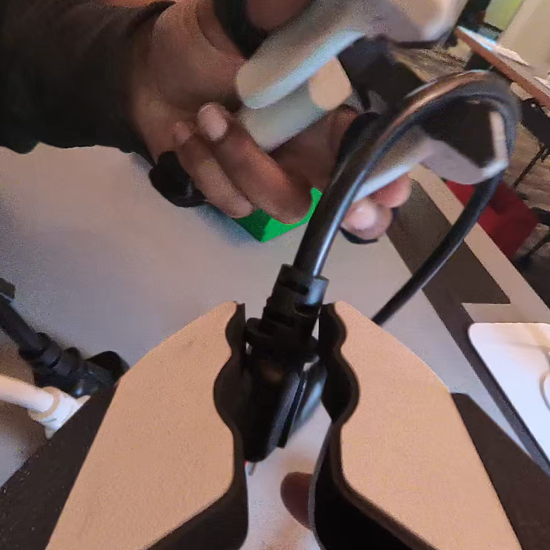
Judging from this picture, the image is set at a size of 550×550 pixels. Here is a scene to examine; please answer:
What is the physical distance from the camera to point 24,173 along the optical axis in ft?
1.323

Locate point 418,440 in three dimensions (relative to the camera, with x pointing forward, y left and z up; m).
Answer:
(0.076, -0.025, -0.029)

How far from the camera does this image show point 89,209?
400 millimetres

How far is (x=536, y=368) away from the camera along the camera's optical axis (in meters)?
0.449

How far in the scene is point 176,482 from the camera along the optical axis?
0.069 meters

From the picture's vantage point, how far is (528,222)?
6.925 ft

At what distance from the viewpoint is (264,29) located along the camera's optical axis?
15.4 cm

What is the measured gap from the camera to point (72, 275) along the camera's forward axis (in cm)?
33.9

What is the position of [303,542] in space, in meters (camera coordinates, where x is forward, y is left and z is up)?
(0.248, -0.017, -0.158)

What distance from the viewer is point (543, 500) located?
6.4 cm

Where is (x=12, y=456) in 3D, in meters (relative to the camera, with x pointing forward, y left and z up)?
(0.233, 0.138, -0.097)

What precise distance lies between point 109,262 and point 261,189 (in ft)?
0.679

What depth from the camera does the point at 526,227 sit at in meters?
2.118
